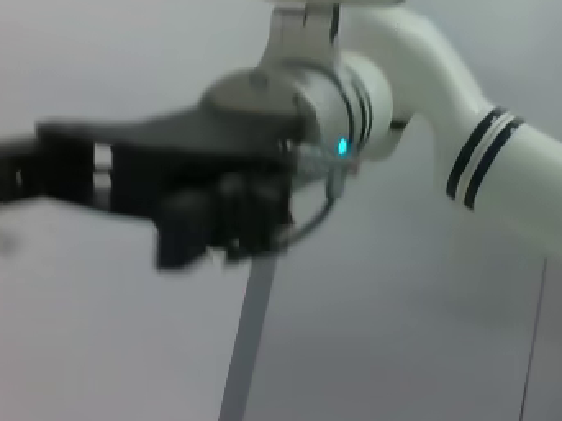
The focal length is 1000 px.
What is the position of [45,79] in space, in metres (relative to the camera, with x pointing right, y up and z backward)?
(-0.192, 0.108, -0.831)

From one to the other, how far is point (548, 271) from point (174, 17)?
2.438 ft

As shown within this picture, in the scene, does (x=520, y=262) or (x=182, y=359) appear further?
(x=520, y=262)

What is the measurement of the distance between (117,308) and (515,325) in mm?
693

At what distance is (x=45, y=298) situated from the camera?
83.7cm

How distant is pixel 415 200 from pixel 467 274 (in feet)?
0.407

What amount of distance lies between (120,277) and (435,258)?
617mm

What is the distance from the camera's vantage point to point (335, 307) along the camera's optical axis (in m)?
1.349

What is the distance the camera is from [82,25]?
831 mm

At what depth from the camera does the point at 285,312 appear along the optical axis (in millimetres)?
1349

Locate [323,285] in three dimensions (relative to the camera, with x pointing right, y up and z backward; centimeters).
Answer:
(5.7, -10.2, -135.0)

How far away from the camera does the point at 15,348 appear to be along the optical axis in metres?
0.834

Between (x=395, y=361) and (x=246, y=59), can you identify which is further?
(x=395, y=361)

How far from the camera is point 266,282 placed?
4.400 ft

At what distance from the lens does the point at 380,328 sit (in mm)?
1349

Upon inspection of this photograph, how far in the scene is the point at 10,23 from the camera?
0.826m

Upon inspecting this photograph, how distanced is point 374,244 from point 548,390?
0.310m

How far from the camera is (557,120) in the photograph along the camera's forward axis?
4.591ft

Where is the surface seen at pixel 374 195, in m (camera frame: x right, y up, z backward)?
(0.127, 0.020, -1.354)

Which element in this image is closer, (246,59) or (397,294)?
(246,59)

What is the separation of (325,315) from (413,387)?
0.154 m
